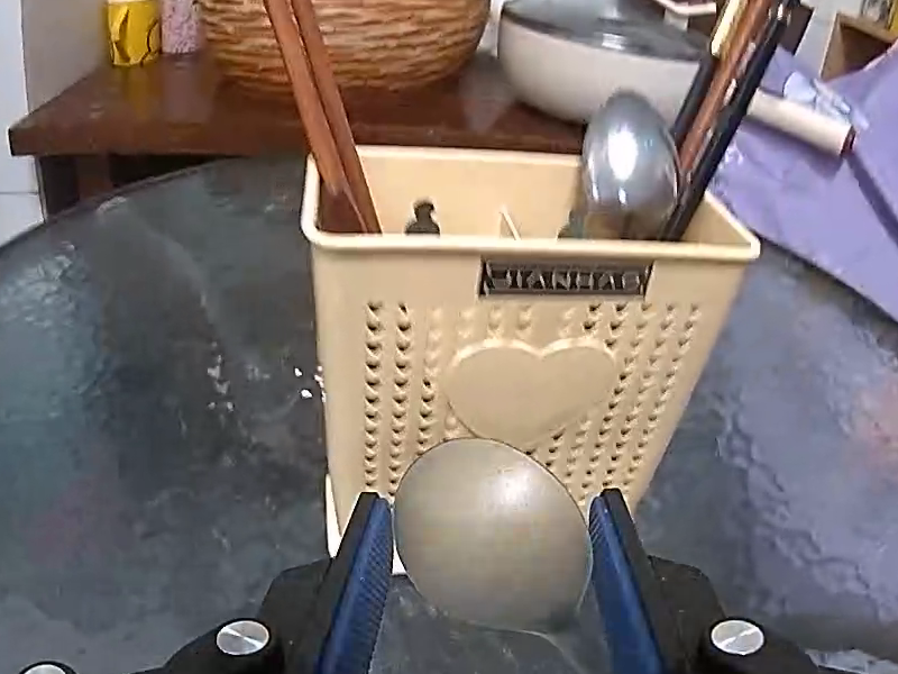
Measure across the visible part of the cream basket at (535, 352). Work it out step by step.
Physical size ≈ 13.1 cm
Edge pixels: (316, 331), (724, 320)
Size in pixels = √((724 − 316)² + (331 − 320)²) = 408 px
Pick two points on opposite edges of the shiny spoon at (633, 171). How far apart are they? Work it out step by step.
Physical size ≈ 3.7 cm
Edge pixels: (581, 160), (678, 181)
Size in pixels = √((678 − 581)² + (181 − 160)²) = 99 px
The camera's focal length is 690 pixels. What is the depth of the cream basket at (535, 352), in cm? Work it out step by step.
Distance = focal length × physical size / size in pixels = 690 × 13.1 / 408 = 22.2 cm
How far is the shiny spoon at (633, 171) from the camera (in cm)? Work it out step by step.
Distance = focal length × physical size / size in pixels = 690 × 3.7 / 99 = 25.8 cm
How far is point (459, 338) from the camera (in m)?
0.21
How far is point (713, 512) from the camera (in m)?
0.32
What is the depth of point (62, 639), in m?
0.21
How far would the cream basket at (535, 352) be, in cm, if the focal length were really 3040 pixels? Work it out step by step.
Distance = focal length × physical size / size in pixels = 3040 × 13.1 / 408 = 97.6 cm
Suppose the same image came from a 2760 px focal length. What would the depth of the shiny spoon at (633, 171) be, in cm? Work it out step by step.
Distance = focal length × physical size / size in pixels = 2760 × 3.7 / 99 = 103.2 cm
